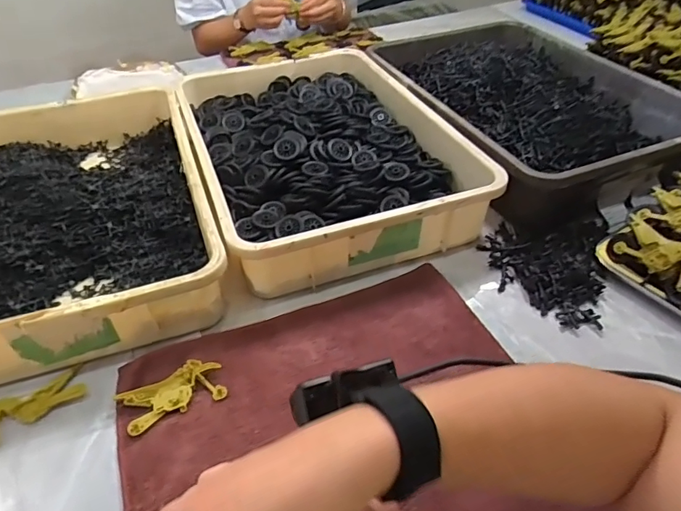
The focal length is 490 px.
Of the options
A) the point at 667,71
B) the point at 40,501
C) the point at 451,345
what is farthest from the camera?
the point at 667,71

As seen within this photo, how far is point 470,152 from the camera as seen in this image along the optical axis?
664 mm

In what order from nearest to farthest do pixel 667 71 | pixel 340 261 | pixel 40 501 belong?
1. pixel 40 501
2. pixel 340 261
3. pixel 667 71

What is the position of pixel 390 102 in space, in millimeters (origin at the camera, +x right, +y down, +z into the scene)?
(85, -260, 841)

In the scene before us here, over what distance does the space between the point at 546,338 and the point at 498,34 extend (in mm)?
643

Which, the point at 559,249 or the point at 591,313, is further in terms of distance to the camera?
the point at 559,249

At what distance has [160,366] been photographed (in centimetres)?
51.3

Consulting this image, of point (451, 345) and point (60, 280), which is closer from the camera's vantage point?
point (451, 345)

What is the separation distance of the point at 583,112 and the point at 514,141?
0.143 meters

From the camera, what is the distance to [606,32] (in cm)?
103.1

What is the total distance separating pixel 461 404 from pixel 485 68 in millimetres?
740

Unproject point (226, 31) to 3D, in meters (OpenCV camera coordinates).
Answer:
(-0.283, -0.552, 1.210)

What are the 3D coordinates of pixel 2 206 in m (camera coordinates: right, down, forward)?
(-0.449, -0.065, 0.634)

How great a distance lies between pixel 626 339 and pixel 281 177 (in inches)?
18.22

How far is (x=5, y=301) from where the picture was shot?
0.560 metres

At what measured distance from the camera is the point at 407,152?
75.3cm

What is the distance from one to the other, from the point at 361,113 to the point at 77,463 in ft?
2.077

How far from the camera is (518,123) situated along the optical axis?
82.1cm

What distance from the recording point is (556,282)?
591 millimetres

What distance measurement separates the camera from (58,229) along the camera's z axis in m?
0.614

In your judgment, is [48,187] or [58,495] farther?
[48,187]

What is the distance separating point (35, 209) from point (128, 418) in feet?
1.079

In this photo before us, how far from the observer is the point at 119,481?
0.435m
